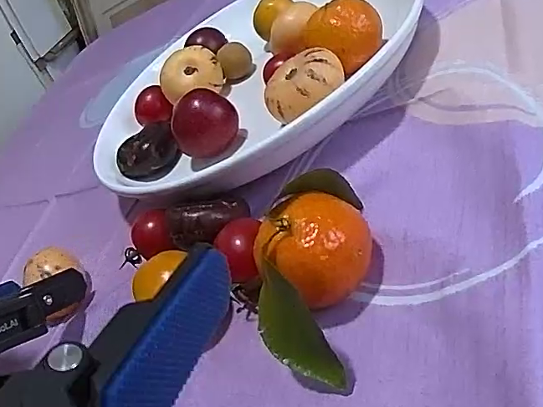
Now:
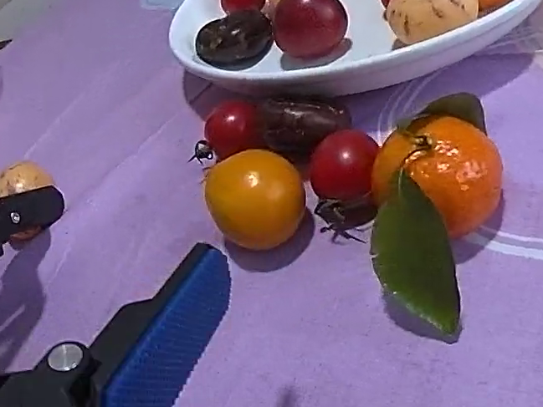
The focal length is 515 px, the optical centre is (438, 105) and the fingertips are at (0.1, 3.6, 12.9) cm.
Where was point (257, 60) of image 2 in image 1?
[171, 166]
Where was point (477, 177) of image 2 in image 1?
[335, 246]
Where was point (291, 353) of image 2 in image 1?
out of view
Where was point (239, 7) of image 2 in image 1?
[150, 120]
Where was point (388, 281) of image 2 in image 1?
[279, 352]
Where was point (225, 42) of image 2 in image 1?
[139, 157]
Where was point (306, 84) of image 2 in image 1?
[204, 185]
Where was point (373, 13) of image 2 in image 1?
[259, 101]
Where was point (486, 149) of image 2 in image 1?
[344, 216]
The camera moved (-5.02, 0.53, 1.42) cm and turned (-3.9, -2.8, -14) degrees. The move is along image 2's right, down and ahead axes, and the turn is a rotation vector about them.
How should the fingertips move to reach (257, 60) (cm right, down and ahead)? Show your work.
Same point in image 1: (171, 166)
Lens distortion: too large to triangulate
Depth by eye ≈ 29.3 cm
Right of the camera ≈ -10.8 cm
Down from the camera ≈ -2.7 cm
From the fingertips = (right, down, depth) − fingertips = (-10.8, -2.7, 29.3) − (0.1, 3.6, 12.9) = (-10.9, -6.3, 16.4) cm
Would closing now pinch that exact spot? no
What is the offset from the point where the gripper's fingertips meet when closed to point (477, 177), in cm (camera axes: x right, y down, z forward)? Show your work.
Same point in image 1: (335, 246)
Lens distortion: small
With the camera's turn undone = (335, 246) rotated by (3.9, 2.8, 14) degrees = (336, 183)
Shift in x = 336 − 477 = -141 px
Pixels from centre = 336 − 438 = -102 px
Depth = (focal length × move right − pixels from centre × move ahead) / shift = (515 × (-5.02) − (-102) × 1.42) / (-141) = (-2585.3 − (-144.84)) / (-141) = -2440.46 / (-141) = 17.3 cm
Right of the camera = (x − centre x) × depth / focal length = (477 − 438) × 17.3 / 515 = 1.3 cm
Down from the camera = (y − centre y) × depth / focal length = (177 − 105) × 17.3 / 515 = 2.4 cm
From the fingertips = (right, down, depth) − fingertips = (1.3, 2.4, 17.3) − (0.1, 3.6, 12.9) = (1.2, -1.2, 4.4) cm
Would closing now pinch that exact spot? no
